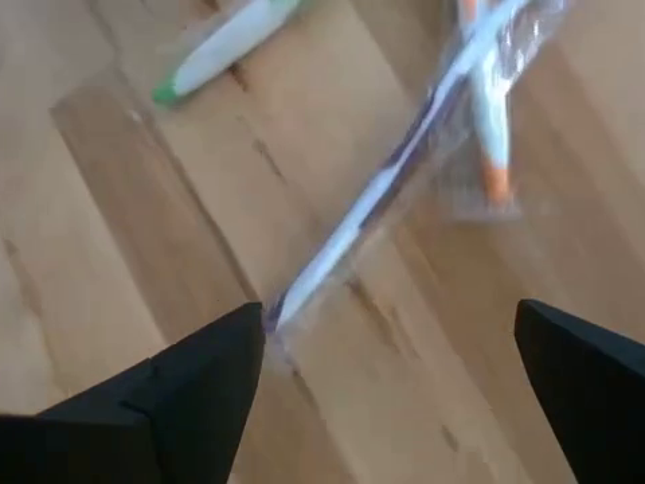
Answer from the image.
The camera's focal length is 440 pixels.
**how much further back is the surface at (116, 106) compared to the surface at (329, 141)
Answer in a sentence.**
Along the optical axis, the surface at (116, 106) is offset behind the surface at (329, 141) by 2.6cm.

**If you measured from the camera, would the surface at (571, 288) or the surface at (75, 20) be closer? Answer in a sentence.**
The nearer to the camera, of the surface at (571, 288) and the surface at (75, 20), is the surface at (571, 288).

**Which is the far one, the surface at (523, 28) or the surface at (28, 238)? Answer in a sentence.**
Seen from the camera, of the surface at (523, 28) and the surface at (28, 238) the further one is the surface at (28, 238).

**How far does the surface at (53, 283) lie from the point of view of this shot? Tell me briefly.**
The surface at (53, 283) appears at a camera distance of 19.2cm.

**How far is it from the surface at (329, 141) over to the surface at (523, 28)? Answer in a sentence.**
From the surface at (329, 141) to the surface at (523, 28) it is 7.7cm.

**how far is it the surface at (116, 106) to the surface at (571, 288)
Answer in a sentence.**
A string stretched from the surface at (116, 106) to the surface at (571, 288) would measure 19.0cm.

